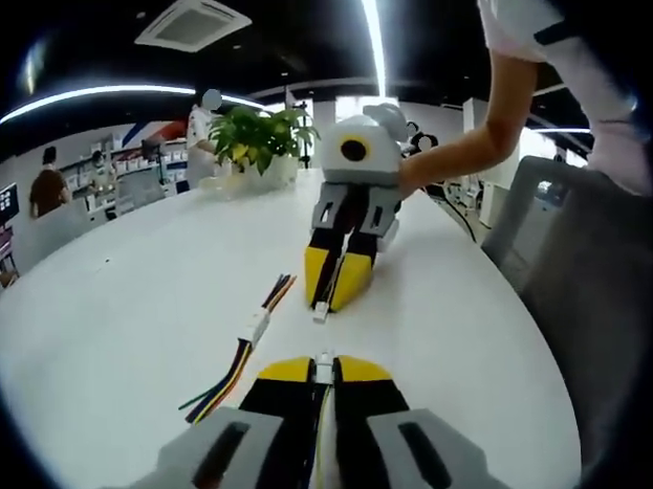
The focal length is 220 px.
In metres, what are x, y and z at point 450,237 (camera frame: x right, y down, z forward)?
(0.201, -0.014, 0.320)

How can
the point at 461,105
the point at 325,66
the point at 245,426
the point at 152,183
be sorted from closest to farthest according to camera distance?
the point at 245,426
the point at 152,183
the point at 325,66
the point at 461,105

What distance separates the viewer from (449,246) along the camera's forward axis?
0.937 ft

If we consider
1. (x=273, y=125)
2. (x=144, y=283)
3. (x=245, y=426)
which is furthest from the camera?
(x=273, y=125)

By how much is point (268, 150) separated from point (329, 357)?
65.0 centimetres

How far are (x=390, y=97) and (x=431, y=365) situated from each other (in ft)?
18.691

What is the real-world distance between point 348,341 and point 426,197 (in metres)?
0.634

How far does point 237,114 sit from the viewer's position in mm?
621

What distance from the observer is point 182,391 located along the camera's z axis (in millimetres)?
90

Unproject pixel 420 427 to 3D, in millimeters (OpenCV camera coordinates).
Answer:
(27, 53, 43)

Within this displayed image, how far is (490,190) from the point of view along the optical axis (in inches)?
112.08

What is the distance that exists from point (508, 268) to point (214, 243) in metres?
0.434

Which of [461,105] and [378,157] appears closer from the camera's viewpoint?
[378,157]

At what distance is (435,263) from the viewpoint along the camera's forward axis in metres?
0.241

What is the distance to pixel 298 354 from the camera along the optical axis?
0.129 metres

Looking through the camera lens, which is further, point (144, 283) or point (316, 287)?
point (144, 283)

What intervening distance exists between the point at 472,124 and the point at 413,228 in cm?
488.8

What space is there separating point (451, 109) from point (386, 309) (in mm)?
5796

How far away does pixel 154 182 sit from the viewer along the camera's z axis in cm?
187.0

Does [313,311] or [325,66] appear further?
[325,66]

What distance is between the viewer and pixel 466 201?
3851mm

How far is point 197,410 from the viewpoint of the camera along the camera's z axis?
0.262 ft

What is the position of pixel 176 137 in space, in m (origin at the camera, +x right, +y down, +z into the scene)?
(-3.654, -2.658, 4.033)
